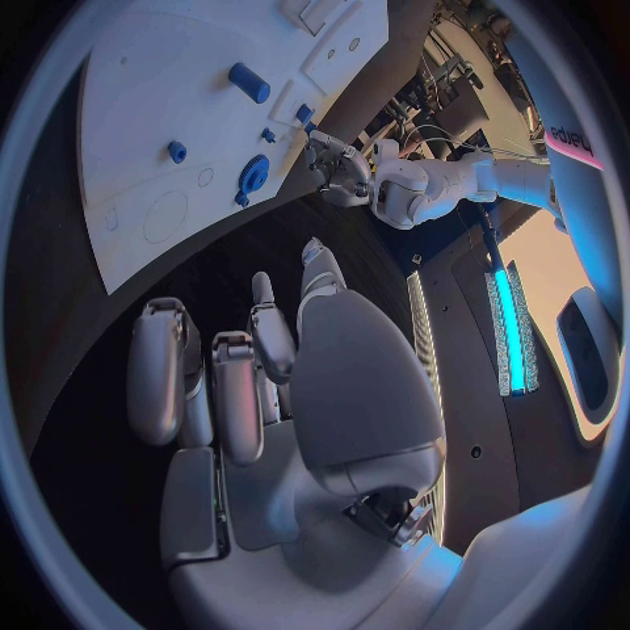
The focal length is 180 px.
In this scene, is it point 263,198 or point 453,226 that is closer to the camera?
point 263,198

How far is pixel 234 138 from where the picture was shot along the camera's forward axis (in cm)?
16.3

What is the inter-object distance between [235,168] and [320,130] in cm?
23.9

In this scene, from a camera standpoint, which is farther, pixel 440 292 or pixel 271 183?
pixel 440 292

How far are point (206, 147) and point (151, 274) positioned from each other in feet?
0.586

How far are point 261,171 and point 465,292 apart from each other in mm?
2235

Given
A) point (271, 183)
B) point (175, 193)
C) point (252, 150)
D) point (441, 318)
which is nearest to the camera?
point (175, 193)

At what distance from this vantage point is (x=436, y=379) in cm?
131.9

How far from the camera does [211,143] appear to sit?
0.141m

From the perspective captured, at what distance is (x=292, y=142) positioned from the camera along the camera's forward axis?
0.903 ft

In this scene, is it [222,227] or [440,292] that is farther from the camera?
[440,292]

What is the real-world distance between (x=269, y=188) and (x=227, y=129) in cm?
21.9

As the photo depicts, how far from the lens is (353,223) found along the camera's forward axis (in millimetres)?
1905

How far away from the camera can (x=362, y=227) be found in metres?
2.096

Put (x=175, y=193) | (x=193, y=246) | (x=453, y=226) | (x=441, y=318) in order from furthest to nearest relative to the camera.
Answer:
(x=453, y=226)
(x=441, y=318)
(x=193, y=246)
(x=175, y=193)

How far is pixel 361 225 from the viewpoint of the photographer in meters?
2.094

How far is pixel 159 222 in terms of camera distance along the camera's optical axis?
0.499ft

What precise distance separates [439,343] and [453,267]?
1.027 metres

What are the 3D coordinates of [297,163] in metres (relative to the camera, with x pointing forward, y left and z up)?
(0.379, 0.032, 0.299)

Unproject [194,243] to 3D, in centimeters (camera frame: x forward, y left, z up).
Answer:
(27.0, 20.8, 10.2)

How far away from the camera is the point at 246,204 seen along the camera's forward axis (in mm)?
280

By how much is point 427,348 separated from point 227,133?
6.613 ft

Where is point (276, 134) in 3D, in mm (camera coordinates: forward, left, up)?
(222, 54, 227)
